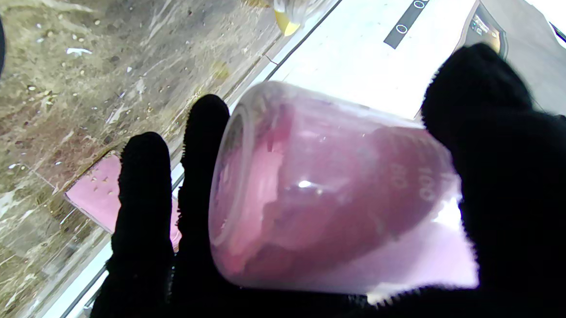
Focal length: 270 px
(1) So how far is pixel (378, 63) from pixel (110, 175)? Use m. Round it. Reply in plain English.
Solution: Approximately 0.62 m.
(2) please estimate depth for pixel (169, 20)
Use m. Round it. Reply in plain English.
Solution: About 0.19 m.
(3) Of pixel (559, 7) and pixel (229, 66), is the latter farther from the camera?
Solution: nope
